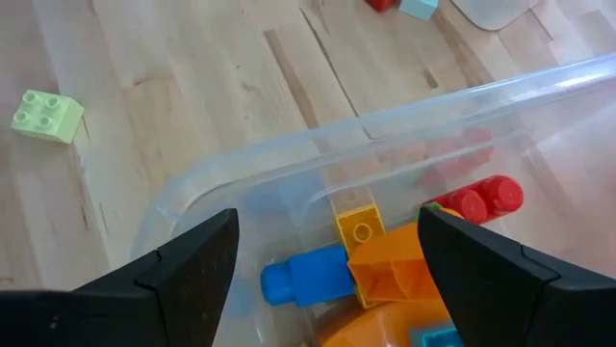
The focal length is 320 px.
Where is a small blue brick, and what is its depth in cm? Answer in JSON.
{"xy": [309, 280], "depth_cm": 20.1}
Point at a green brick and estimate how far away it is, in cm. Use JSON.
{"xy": [48, 116], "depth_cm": 22.9}
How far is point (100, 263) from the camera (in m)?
0.225
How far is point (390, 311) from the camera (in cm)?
20.1
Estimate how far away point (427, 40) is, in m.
0.305
